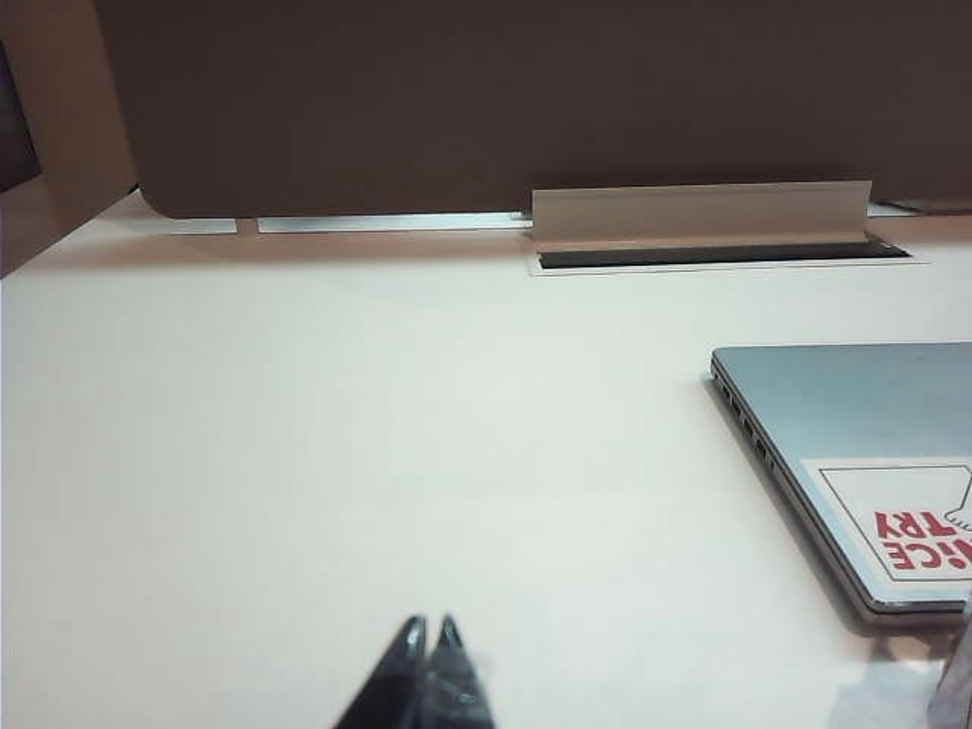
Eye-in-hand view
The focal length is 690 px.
The laptop at (858,429) sits on which side of the fingers, left or right? -> Right
How far in front of the tool tip does the laptop at (858,429) sit along the approach axis, ignoring sideways offset? -> About 10.2 in
